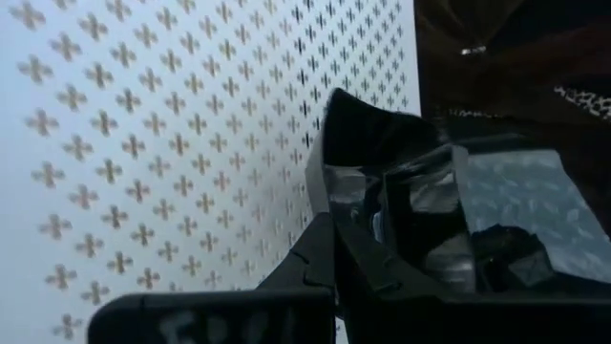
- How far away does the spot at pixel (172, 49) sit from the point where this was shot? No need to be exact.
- 117 millimeters
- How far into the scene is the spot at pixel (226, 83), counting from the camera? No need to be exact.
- 131 millimeters
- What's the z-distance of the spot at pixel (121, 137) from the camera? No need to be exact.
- 106 millimeters
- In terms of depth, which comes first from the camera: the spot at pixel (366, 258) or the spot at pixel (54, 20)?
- the spot at pixel (366, 258)
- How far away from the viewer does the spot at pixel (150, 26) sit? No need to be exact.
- 112 millimeters
